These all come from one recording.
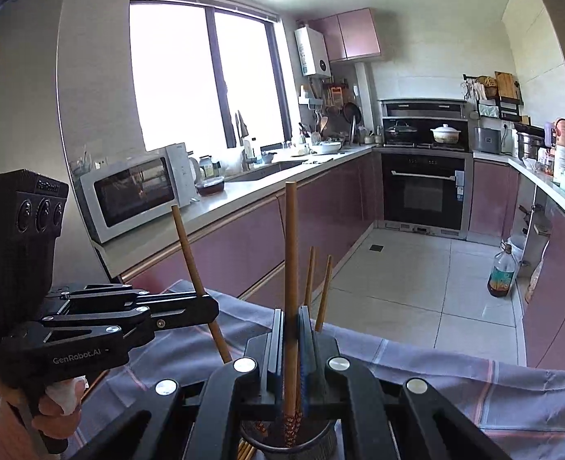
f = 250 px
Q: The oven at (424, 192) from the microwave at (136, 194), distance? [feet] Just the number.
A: 7.0
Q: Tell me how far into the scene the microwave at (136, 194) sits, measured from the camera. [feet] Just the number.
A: 2.5
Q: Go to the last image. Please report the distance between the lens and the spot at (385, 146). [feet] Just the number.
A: 6.8
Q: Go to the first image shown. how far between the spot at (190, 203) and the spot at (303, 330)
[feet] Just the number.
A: 3.3
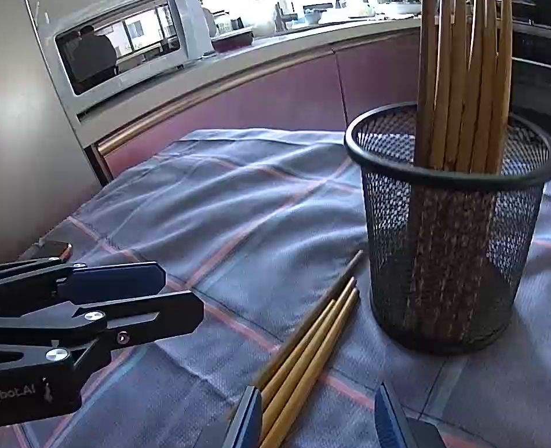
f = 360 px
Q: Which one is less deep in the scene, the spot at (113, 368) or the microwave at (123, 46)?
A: spot at (113, 368)
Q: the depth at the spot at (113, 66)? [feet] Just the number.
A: 2.4
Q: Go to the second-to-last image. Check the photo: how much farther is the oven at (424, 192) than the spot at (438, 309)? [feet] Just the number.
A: 2.4
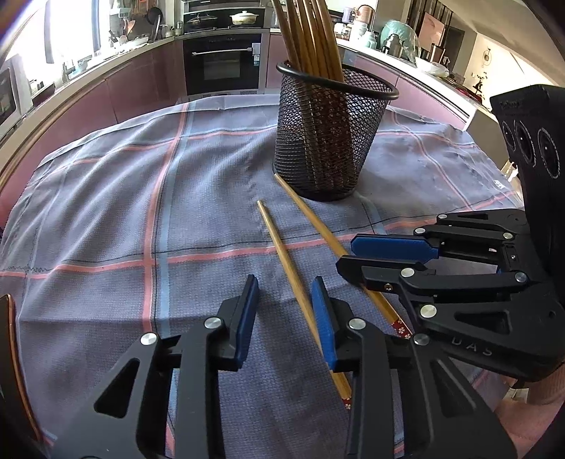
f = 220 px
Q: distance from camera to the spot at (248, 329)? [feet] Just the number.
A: 0.3
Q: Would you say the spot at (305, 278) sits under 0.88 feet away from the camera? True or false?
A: True.
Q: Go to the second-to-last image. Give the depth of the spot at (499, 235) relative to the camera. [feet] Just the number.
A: 0.4
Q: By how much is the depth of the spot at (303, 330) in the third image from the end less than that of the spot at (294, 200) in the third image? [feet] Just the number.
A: 0.2
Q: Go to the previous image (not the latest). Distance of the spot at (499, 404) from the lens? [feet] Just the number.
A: 0.4
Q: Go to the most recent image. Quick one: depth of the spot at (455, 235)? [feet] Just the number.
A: 0.3
